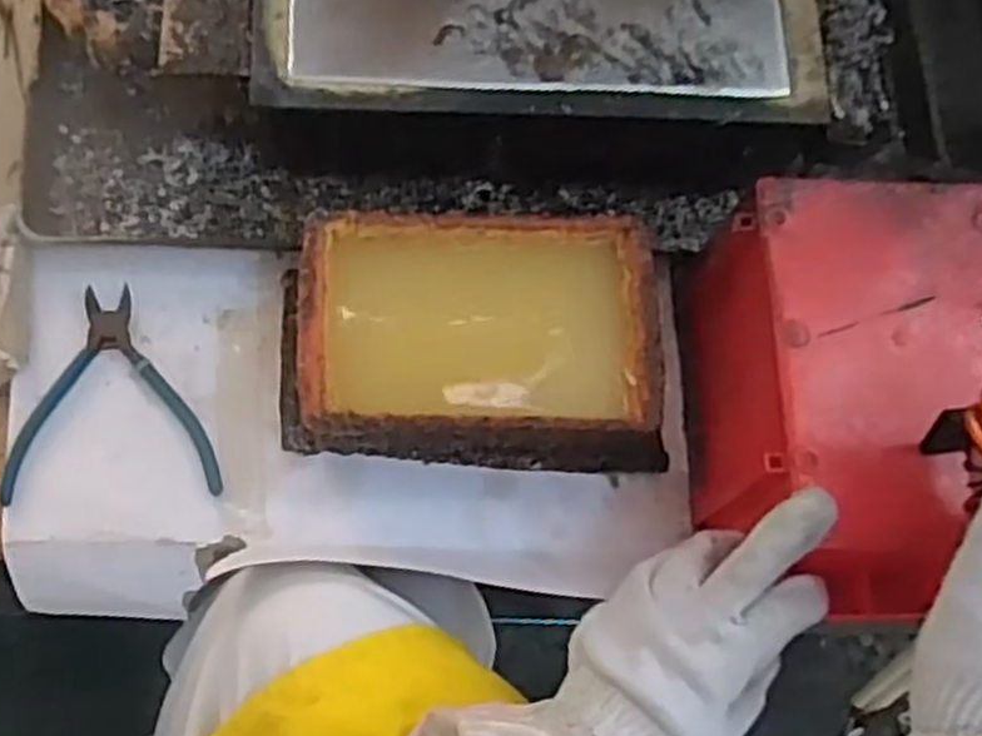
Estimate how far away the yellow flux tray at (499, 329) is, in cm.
58.9
